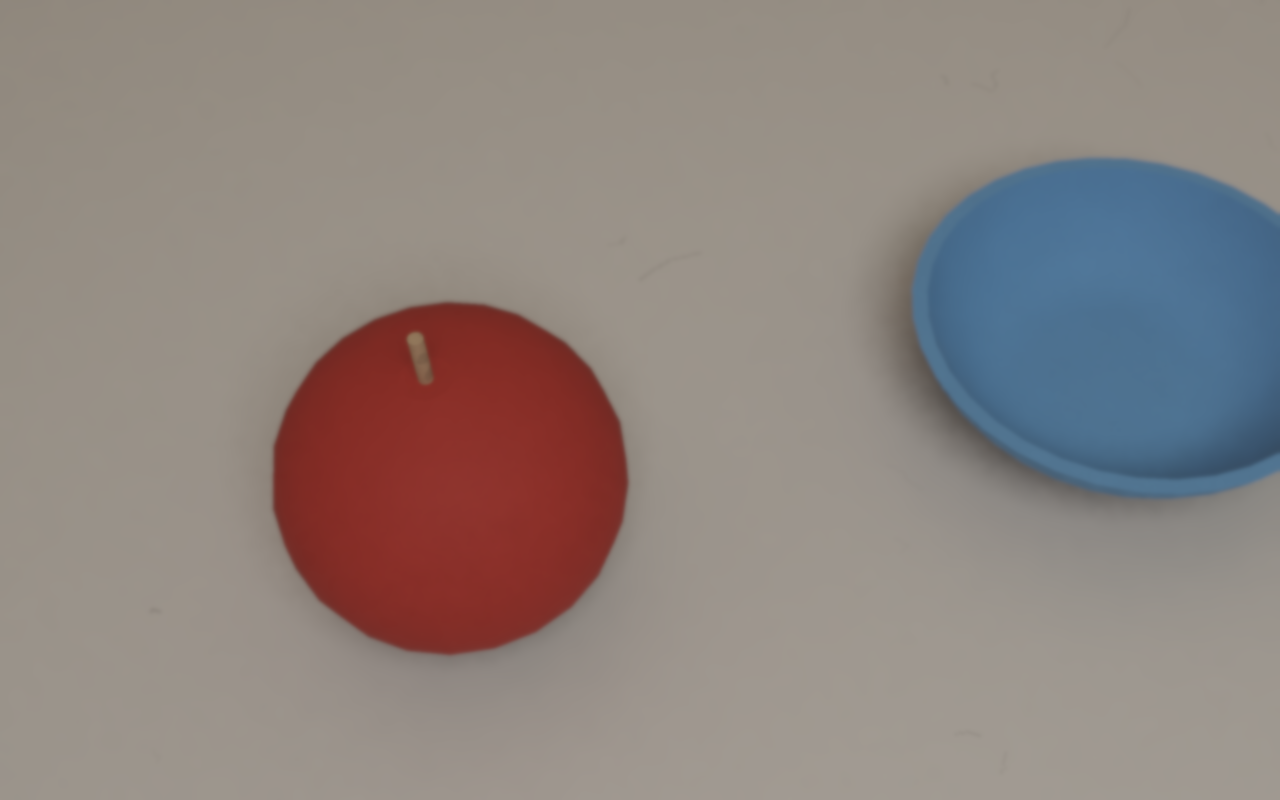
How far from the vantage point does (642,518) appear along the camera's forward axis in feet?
0.929

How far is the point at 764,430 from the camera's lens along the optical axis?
0.294m

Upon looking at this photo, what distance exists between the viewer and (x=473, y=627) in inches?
9.35

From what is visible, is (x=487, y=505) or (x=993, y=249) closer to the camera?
(x=487, y=505)

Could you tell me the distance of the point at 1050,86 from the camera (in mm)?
351

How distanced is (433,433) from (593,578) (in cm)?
4.3

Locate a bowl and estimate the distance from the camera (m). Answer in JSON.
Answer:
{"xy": [1111, 325], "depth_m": 0.301}

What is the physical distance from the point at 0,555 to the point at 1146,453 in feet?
0.735

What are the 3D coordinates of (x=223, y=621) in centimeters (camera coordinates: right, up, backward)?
(-7.8, -4.2, -27.4)

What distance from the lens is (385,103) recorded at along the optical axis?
0.358 metres

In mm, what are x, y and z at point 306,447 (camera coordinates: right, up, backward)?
(-54, -8, -235)

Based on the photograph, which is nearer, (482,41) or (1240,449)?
(1240,449)

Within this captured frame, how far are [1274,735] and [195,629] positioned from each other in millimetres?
195

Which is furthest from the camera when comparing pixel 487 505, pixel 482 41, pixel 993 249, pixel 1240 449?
pixel 482 41

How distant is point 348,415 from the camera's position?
0.762 ft

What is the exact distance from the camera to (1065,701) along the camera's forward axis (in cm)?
25.7

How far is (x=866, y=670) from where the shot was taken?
0.262 m

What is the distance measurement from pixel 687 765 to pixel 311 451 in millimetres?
84
